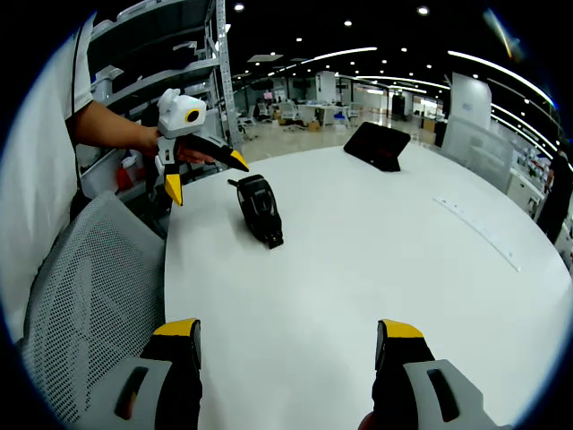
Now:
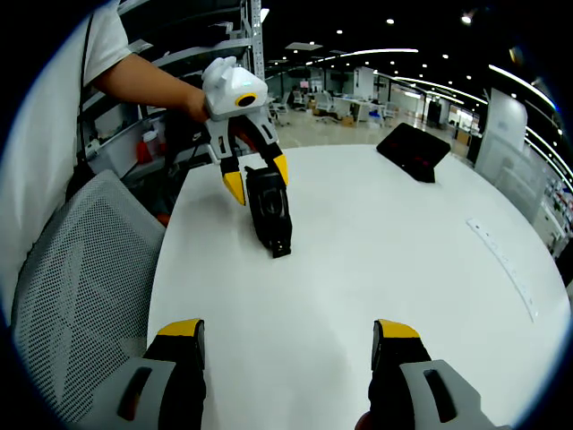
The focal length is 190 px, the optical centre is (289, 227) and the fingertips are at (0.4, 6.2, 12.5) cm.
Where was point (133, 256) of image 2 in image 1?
[140, 270]
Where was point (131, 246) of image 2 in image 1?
[137, 261]
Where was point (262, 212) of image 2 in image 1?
[256, 211]
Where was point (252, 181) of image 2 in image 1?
[243, 187]
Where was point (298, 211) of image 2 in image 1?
[283, 211]
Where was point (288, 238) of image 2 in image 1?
[279, 230]
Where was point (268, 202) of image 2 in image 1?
[260, 201]
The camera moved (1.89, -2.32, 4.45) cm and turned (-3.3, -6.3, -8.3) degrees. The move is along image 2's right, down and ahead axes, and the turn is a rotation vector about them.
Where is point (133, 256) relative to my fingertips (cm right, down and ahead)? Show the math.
Match in image 1: (140, 270)
Lens distortion: too large to triangulate
Depth ≈ 21.6 cm
Right of the camera ≈ -24.0 cm
Down from the camera ≈ 4.5 cm
From the fingertips = (right, down, depth) − fingertips = (-24.0, 4.5, 21.6) − (0.4, 6.2, 12.5) = (-24.4, -1.7, 9.1) cm
Between the fingers? no
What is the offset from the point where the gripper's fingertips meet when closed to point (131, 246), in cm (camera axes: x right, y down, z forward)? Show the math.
Match in image 1: (137, 261)
Lens distortion: too large to triangulate
Depth ≈ 21.7 cm
Right of the camera ≈ -24.6 cm
Down from the camera ≈ 3.0 cm
From the fingertips = (right, down, depth) − fingertips = (-24.6, 3.0, 21.7) − (0.4, 6.2, 12.5) = (-25.0, -3.2, 9.2) cm
Between the fingers? no
